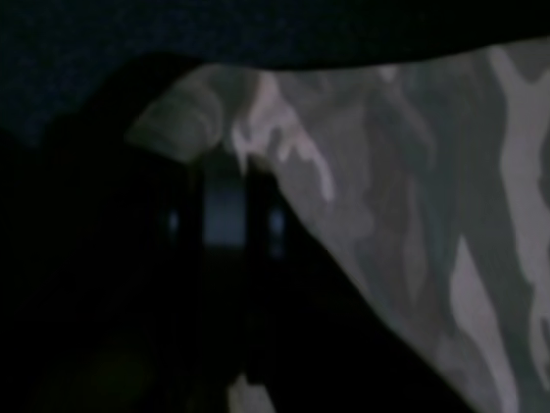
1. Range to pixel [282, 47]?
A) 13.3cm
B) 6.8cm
A) 13.3cm
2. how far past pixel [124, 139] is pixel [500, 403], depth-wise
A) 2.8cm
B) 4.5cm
A) 2.8cm
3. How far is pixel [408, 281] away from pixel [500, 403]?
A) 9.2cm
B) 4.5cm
B) 4.5cm
